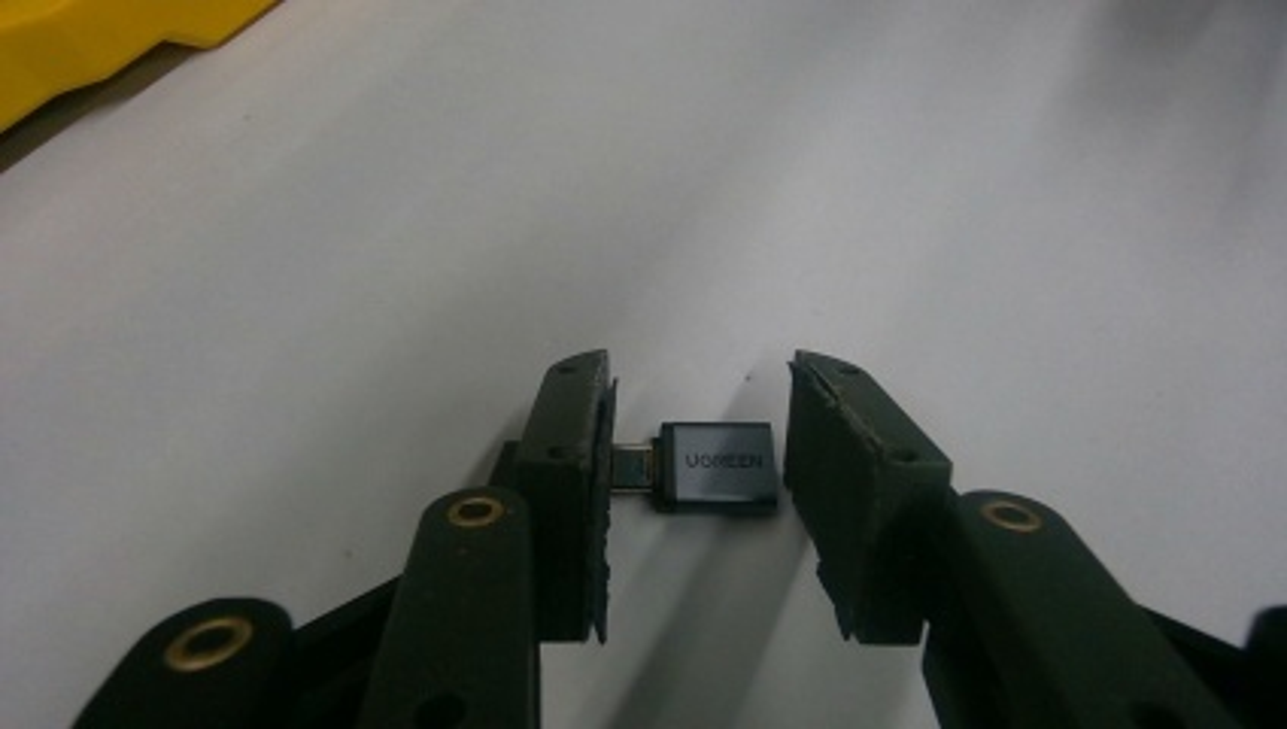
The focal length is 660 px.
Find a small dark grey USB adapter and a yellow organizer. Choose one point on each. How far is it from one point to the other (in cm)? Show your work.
Small dark grey USB adapter: pixel (702, 469), depth ~ 10.7 cm
Yellow organizer: pixel (68, 37), depth ~ 13.1 cm
Difference across the image ~ 14.9 cm
Depth difference = 13.1 - 10.7 = 2.4 cm
Total distance = sqrt(difference across the image**2 + depth difference**2) = sqrt(14.9**2 + 2.4**2) = 15.1 cm
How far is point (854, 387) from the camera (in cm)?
8.6
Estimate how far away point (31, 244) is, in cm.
13.3
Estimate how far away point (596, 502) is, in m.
0.081
